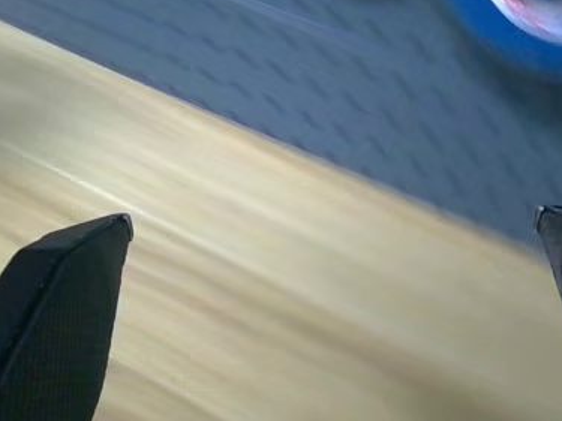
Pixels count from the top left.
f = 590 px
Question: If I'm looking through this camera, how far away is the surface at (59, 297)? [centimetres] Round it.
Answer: 7cm

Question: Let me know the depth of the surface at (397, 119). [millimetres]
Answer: 323mm

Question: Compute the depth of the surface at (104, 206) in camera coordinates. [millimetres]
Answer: 327mm

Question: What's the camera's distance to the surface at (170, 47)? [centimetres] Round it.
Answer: 37cm

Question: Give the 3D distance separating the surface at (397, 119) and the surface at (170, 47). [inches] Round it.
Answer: 6in

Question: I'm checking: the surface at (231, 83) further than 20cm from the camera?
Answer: yes

